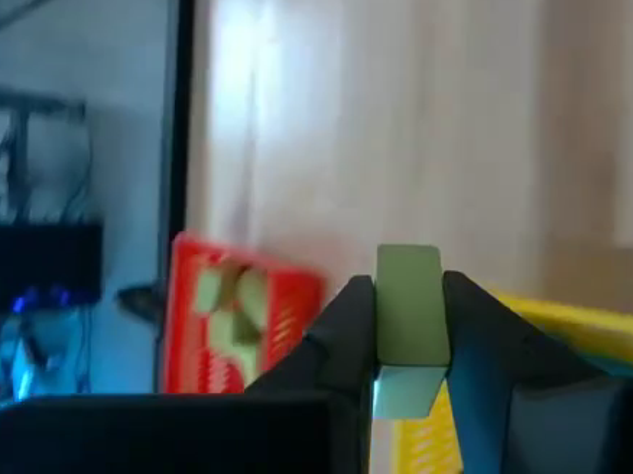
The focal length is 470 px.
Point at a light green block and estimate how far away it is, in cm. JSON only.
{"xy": [406, 317], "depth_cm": 9.5}
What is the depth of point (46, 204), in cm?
292.9
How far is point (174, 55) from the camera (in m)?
0.428
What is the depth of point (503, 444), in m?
0.072
